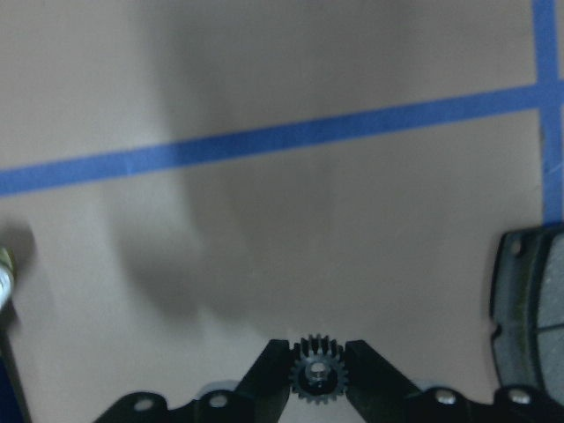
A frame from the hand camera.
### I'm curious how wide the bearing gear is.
Approx. 1.8 cm.

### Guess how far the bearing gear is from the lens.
Approx. 14.2 cm.

